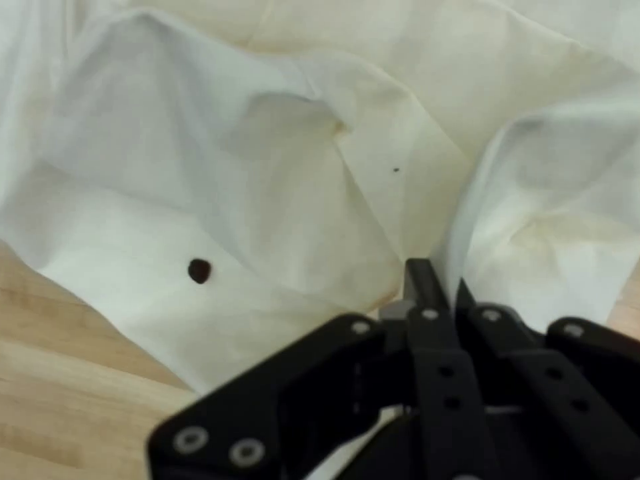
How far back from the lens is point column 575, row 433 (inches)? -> 3.0 in.
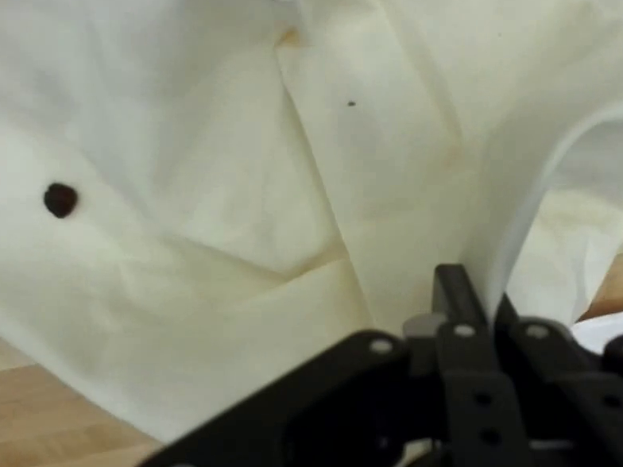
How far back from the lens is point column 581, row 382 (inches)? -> 3.8 in.
